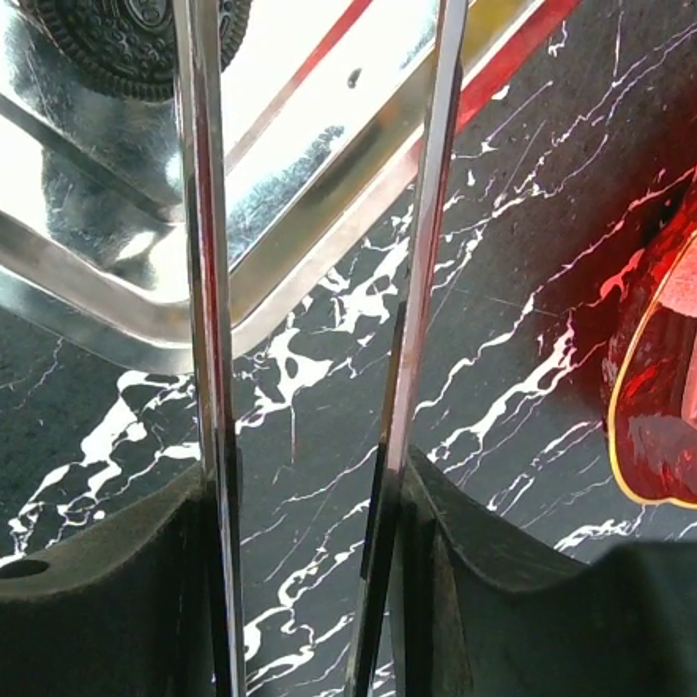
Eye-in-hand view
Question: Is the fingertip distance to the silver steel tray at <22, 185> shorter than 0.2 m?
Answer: Yes.

